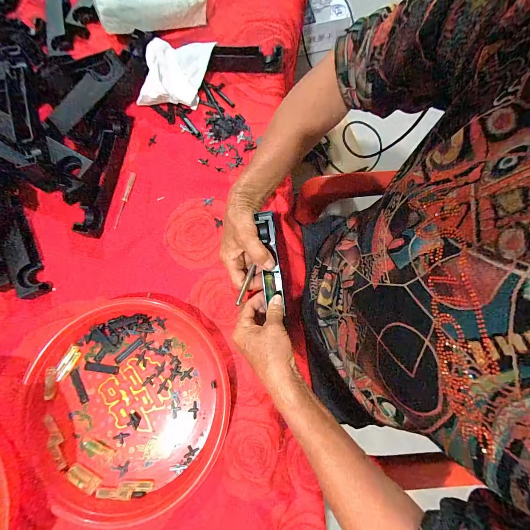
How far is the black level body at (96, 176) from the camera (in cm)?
41.3
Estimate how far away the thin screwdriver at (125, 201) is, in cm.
42.2
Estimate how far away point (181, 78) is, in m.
0.409
